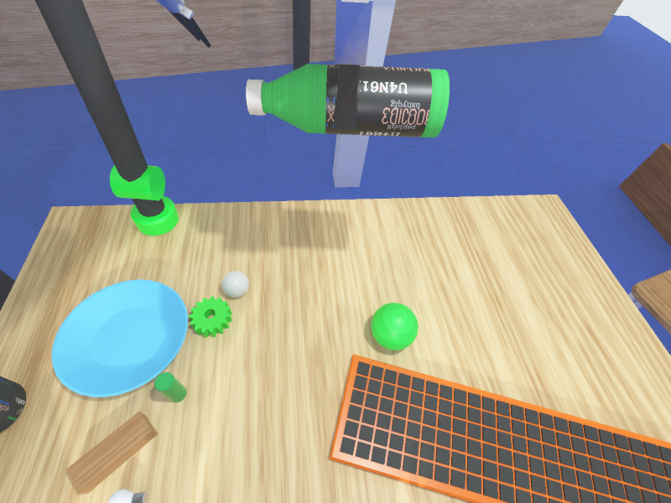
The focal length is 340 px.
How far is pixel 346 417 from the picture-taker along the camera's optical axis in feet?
1.400

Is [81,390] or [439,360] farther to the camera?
[439,360]

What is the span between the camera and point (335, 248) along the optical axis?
1.965 feet

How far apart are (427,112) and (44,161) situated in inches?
91.85

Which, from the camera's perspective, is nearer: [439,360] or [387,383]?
[387,383]

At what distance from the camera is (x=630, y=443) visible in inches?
17.18

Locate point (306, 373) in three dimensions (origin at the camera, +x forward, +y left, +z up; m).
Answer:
(0.467, 0.040, -0.168)

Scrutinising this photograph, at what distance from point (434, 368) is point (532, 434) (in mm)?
138

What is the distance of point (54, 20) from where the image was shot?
0.343 m

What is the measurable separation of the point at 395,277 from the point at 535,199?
391mm

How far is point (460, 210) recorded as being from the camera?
2.242ft

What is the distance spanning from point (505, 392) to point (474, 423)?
7.6 centimetres

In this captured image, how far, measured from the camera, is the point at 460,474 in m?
0.398

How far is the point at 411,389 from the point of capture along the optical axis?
454 millimetres

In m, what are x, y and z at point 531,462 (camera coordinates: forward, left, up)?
(0.413, -0.238, -0.257)

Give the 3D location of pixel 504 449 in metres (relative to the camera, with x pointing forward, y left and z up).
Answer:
(0.418, -0.208, -0.245)

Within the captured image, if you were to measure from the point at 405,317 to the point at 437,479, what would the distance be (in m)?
0.188

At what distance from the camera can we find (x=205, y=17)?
2.302 m

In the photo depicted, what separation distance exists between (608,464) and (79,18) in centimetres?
78.9

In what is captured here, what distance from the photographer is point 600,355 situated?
20.58 inches

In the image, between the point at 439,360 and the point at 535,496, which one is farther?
the point at 439,360
